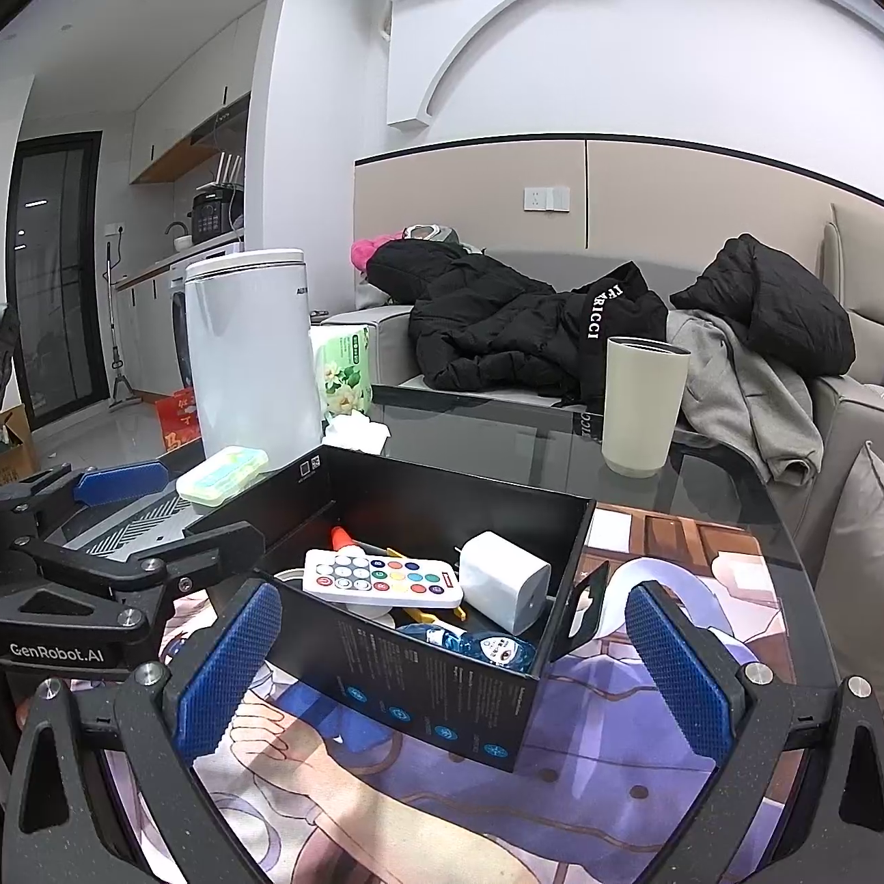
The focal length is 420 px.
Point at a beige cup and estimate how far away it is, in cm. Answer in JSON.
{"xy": [643, 405], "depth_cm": 36.0}
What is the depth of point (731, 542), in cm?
28.4
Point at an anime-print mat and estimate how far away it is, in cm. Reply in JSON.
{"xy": [639, 734], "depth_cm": 15.3}
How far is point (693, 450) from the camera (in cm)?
46.5
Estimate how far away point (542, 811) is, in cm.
12.4
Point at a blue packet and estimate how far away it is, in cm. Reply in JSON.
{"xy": [489, 647], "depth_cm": 18.7}
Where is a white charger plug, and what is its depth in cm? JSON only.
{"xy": [505, 589], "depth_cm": 19.9}
